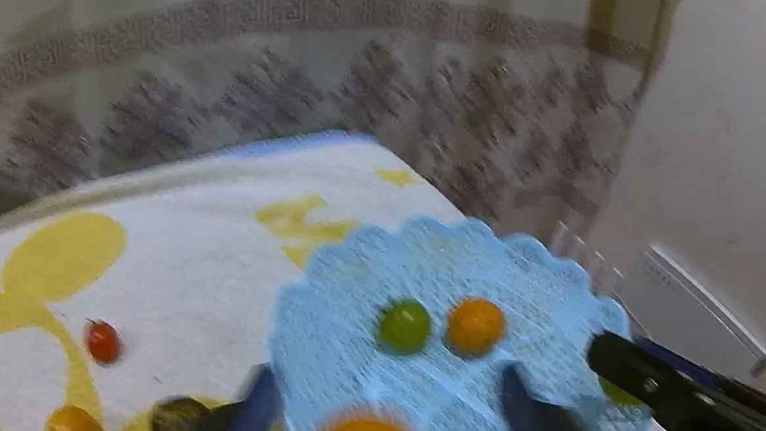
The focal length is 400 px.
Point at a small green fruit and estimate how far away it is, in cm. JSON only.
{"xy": [404, 325], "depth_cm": 24.2}
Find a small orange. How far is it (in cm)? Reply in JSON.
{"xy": [476, 325], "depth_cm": 24.4}
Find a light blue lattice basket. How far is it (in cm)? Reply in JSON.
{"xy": [523, 278], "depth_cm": 28.0}
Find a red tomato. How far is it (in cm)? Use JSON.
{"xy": [103, 341], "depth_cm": 21.7}
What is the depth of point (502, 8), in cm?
45.8
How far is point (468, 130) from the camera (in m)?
0.597
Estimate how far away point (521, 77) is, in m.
0.524
